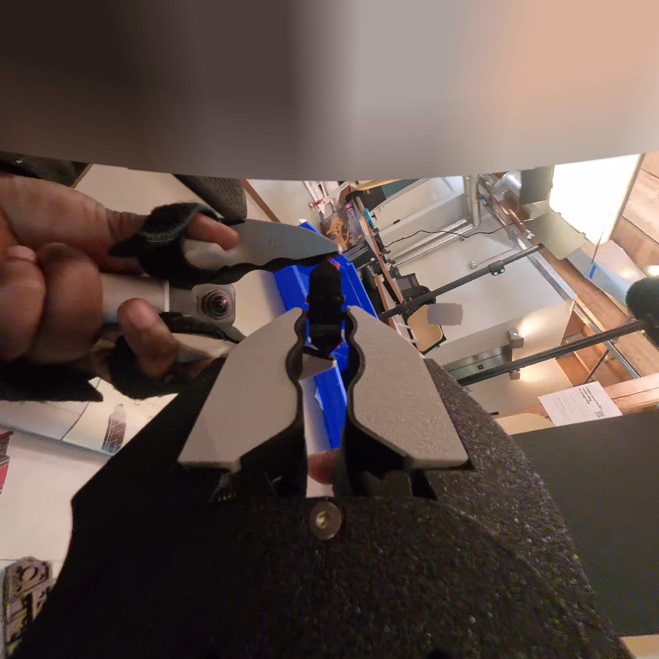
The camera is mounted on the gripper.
How far back from the spot at pixel [658, 250] is the spot at pixel [582, 318] along the optical axis? Reply in plain English.
Relative to the spot at pixel [658, 250], the spot at pixel [582, 318] is further back by 126.6 centimetres.
Tell me how far it is between the spot at pixel [329, 459] and the spot at pixel [323, 468]. Reply in plain English.
A string stretched from the spot at pixel [329, 459] to the spot at pixel [323, 468] would measure 2.5 centimetres.
Check if the spot at pixel [319, 266] is closer to camera than the spot at pixel [329, 459]. Return a boolean.
true
How far off is the spot at pixel [323, 468] from whoever took this picture? Reply in plain English.
The distance between the lens and the spot at pixel [323, 468] is 30.5 centimetres.
Compute the depth of the spot at pixel [655, 523] in camera coordinates. Reply in plain English.
Relative to the camera, the spot at pixel [655, 523] sits at a depth of 45.0 centimetres.
If you measured straight from the spot at pixel [324, 489] to the spot at pixel [582, 318] with a ruler, what would you get? Reply in plain English.
The distance of the spot at pixel [324, 489] from the spot at pixel [582, 318] is about 545.7 centimetres.
I want to know how far the spot at pixel [324, 489] is from the camera. Reply in plain English.
The camera is separated from the spot at pixel [324, 489] by 41.2 centimetres.
